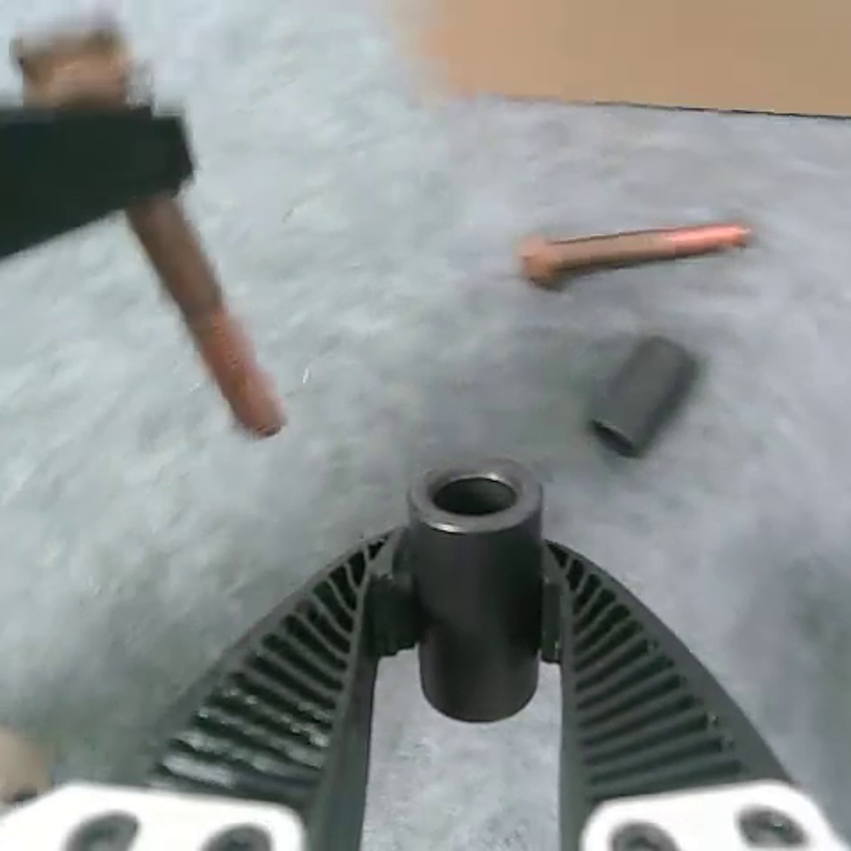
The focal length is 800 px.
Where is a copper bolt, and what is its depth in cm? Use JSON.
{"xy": [550, 261], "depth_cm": 26.2}
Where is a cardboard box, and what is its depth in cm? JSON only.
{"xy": [802, 57], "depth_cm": 26.5}
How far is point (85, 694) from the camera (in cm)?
24.0
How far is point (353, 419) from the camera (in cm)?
26.7
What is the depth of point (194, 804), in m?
0.072
